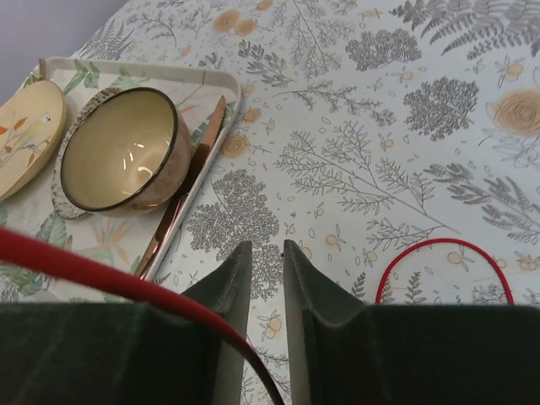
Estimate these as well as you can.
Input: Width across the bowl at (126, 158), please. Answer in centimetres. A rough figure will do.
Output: 13 centimetres
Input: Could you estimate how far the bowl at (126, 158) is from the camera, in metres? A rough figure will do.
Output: 0.35 metres
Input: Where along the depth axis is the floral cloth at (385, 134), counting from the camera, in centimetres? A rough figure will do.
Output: 29 centimetres
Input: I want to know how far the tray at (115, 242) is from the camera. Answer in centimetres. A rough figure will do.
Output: 35 centimetres
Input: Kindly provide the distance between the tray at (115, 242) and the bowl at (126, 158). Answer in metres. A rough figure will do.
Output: 0.09 metres
